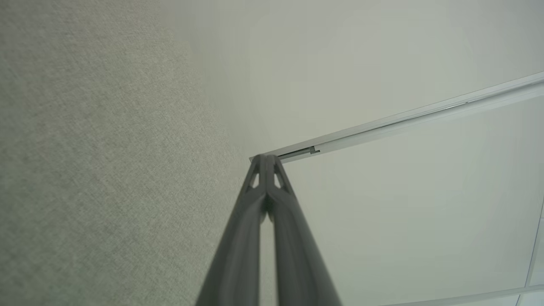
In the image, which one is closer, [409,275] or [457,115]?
[457,115]

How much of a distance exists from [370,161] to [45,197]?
80.9 cm

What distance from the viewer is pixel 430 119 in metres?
0.673

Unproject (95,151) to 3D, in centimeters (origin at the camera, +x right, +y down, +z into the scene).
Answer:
(-13.4, 0.4, 15.5)

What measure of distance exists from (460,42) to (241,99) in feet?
2.211

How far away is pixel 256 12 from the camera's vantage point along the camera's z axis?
1.955 ft

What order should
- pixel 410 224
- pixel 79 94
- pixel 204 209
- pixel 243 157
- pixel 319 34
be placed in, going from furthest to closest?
pixel 410 224
pixel 319 34
pixel 243 157
pixel 204 209
pixel 79 94

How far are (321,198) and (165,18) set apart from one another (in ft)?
2.514

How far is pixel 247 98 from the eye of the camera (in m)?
0.703

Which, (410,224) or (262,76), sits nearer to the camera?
(262,76)

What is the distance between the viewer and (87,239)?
133mm

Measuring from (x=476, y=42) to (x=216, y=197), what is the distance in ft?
2.614

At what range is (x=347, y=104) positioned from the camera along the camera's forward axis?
0.681 metres

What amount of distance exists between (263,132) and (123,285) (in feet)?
2.064

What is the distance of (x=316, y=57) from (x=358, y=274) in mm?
1028

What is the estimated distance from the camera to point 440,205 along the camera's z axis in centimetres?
80.9

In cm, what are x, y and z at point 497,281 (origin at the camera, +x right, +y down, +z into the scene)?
(111.3, 67.1, 94.5)

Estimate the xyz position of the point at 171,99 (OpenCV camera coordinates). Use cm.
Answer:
(-12.6, -5.9, 26.0)

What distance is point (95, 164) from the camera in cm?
15.1

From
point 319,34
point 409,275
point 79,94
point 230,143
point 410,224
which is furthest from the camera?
point 409,275

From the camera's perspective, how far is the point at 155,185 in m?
0.195

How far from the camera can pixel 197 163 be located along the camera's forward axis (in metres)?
0.265

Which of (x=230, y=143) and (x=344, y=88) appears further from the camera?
(x=344, y=88)
